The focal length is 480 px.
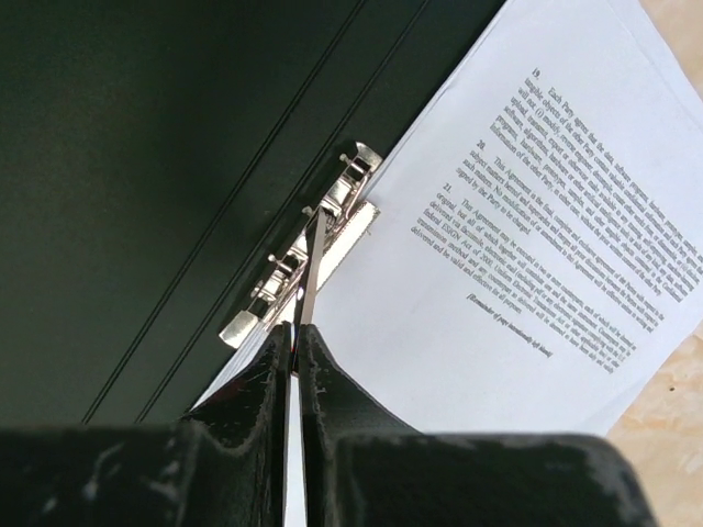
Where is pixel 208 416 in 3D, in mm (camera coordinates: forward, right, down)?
(77, -24, 25)

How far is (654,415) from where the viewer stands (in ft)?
1.019

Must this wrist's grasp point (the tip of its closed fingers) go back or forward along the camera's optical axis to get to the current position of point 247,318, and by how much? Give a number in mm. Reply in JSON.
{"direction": "forward", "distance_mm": 51}

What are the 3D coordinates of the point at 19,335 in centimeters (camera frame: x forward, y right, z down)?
(17.2, -12.9, 2.8)

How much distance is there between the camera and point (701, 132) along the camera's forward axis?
23.8 cm

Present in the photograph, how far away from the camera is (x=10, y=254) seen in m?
0.161

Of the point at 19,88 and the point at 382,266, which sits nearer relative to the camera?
the point at 19,88

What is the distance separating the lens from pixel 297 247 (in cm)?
19.5

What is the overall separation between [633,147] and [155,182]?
21.1 centimetres

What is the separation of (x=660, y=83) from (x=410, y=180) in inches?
4.83

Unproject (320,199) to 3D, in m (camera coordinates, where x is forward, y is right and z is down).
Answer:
(0.191, -0.013, -0.026)

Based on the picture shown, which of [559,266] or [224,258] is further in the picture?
[559,266]

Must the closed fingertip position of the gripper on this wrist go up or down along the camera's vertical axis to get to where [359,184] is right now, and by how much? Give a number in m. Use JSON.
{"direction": "up", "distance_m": 0.053}

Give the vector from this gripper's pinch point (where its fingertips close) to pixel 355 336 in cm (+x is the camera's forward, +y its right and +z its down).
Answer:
(7.2, 1.9, 1.2)

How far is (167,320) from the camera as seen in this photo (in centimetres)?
18.9

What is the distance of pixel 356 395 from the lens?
91 mm

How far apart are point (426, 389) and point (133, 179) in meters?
0.169

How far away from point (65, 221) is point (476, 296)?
0.180 m

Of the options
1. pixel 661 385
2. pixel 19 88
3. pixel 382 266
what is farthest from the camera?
pixel 661 385

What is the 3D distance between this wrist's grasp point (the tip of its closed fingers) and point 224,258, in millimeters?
57

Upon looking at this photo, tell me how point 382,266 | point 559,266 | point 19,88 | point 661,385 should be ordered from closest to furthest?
point 19,88
point 382,266
point 559,266
point 661,385

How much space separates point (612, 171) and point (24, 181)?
0.247 meters

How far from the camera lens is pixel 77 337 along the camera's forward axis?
0.180 m

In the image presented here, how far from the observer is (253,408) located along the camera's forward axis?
0.082m

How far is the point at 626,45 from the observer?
0.209 metres

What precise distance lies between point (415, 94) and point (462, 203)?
0.170ft

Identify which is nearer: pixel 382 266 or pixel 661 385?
pixel 382 266
